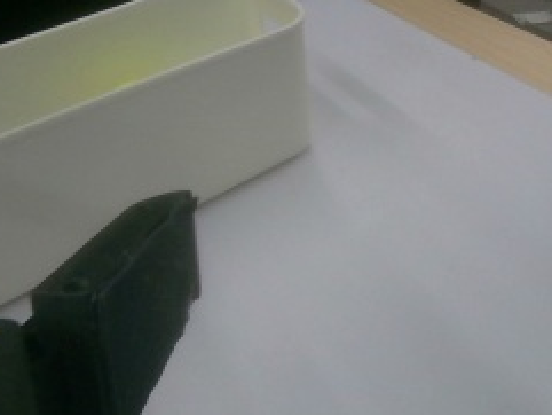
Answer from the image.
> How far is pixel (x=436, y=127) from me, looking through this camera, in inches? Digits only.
13.1
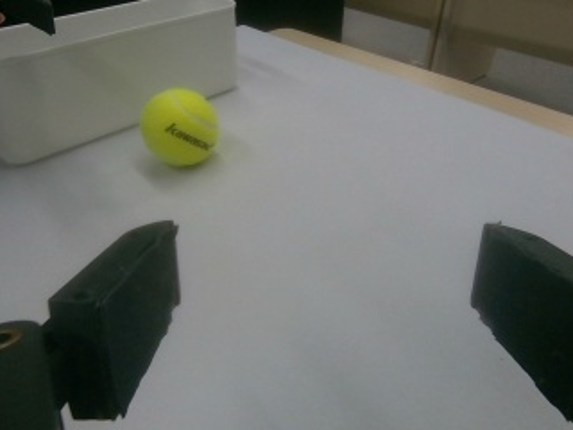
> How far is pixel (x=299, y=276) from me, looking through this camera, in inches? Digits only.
10.2
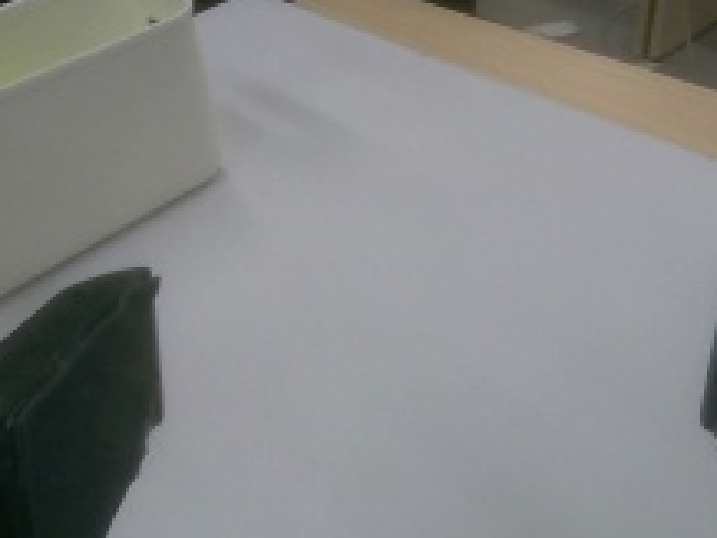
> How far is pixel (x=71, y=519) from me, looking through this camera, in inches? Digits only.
2.9
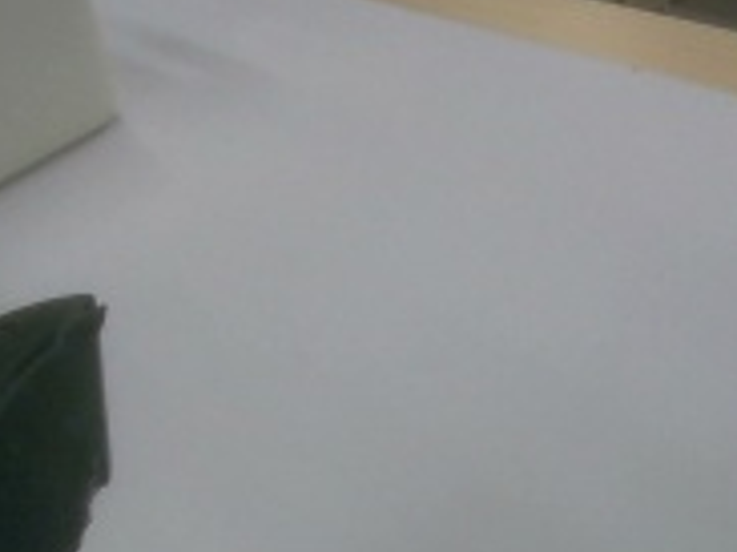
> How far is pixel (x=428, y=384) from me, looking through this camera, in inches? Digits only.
11.2
